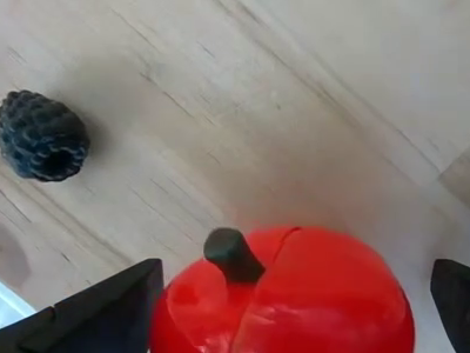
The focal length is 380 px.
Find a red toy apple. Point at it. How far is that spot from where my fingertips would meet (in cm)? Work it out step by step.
Where the fingertips would meet: pixel (307, 279), depth: about 11.0 cm
Red toy apple: pixel (283, 331), depth: about 7.2 cm
Ahead = object depth - fingertip depth = 7.2 - 11.0 = -3.8 cm
Right of the fingertips: about -0.8 cm
Down from the fingertips: about 0.3 cm
Total distance = sqrt(ahead^2 + right^2 + down^2) = sqrt((-3.8)^2 + (-0.8)^2 + 0.3^2) = 3.9 cm
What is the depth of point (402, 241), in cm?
10.9
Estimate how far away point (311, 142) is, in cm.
10.7
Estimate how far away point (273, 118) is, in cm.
10.7
